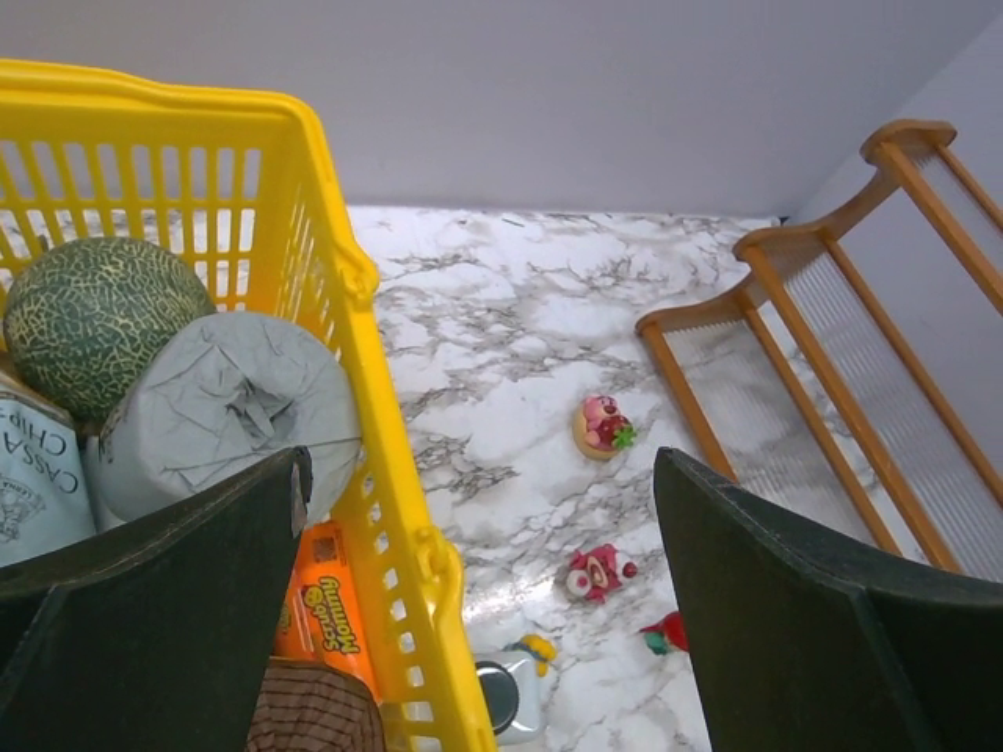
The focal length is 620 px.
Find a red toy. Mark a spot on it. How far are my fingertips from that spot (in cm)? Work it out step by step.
Where the fingertips would meet: pixel (479, 461), depth ≈ 14.9 cm
Red toy: pixel (597, 571), depth ≈ 51.5 cm
Ahead = object depth - fingertip depth = 51.5 - 14.9 = 36.6 cm
Right of the fingertips ≈ 8.4 cm
Down from the fingertips ≈ 13.9 cm
Distance = √(ahead² + right² + down²) = √(36.6² + 8.4² + 13.9²) = 40.0 cm
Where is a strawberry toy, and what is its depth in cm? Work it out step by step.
Position in the image: (604, 431)
Edges: (583, 403), (616, 453)
Apparent size = √((616 - 583)² + (453 - 403)²) = 60 px
Physical size ≈ 6.1 cm
Distance = focal length × physical size / apparent size = 620 × 6.1 / 60 = 63.0 cm
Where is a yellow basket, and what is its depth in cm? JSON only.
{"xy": [217, 176], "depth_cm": 39.6}
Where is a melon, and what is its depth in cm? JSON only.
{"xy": [96, 306], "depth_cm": 33.9}
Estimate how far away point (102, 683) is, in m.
0.073
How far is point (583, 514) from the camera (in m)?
0.586
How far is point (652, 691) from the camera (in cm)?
52.5
